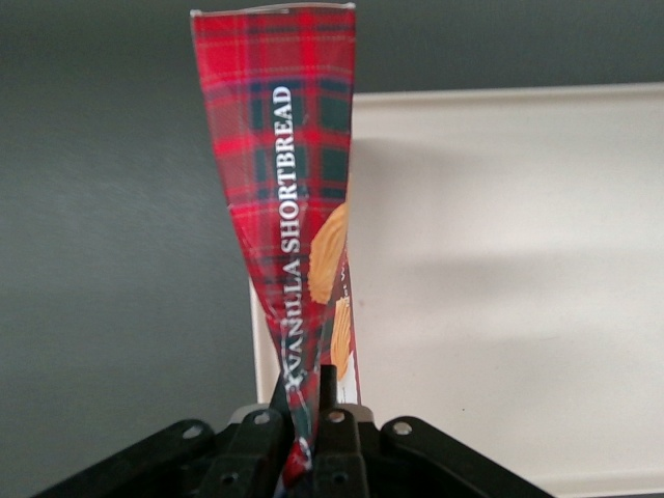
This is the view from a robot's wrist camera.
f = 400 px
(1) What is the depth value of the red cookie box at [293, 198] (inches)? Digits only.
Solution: 3.9
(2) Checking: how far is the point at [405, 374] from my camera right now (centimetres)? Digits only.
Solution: 26.9
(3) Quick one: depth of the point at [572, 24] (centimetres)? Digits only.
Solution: 26.2
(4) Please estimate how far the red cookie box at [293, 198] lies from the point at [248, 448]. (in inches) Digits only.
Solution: 2.4
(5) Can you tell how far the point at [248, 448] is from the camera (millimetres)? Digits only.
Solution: 96
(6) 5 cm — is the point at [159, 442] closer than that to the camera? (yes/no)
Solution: no
